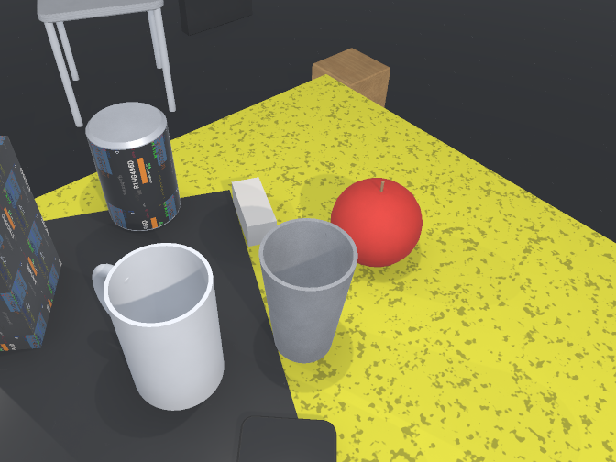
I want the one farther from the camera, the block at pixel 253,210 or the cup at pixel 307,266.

The block

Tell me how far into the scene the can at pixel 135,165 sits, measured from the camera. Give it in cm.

About 48.5 cm

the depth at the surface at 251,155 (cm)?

About 64.5 cm

